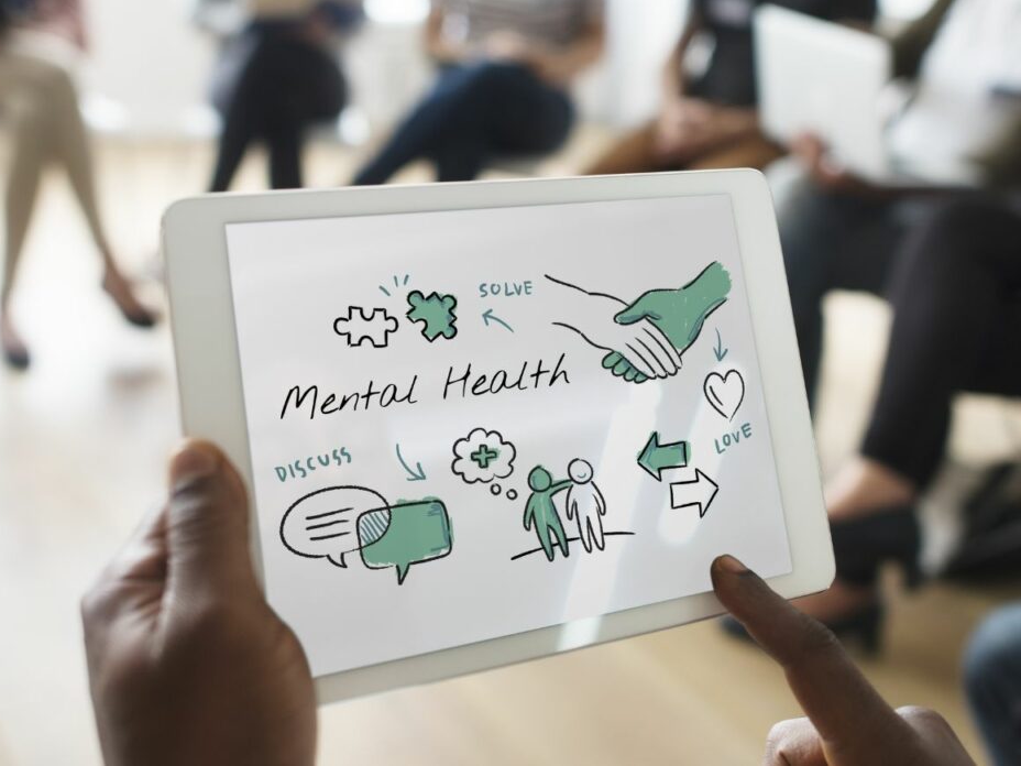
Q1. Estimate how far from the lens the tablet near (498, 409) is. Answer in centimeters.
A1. 49.8 centimeters.

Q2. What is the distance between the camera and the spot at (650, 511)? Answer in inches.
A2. 20.1 inches.

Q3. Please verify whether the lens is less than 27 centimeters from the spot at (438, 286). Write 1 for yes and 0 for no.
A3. 0

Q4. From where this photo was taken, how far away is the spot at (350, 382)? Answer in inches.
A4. 18.8 inches.

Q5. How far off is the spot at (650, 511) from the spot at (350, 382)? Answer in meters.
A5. 0.128 meters.

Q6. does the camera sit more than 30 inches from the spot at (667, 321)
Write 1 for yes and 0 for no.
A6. 0

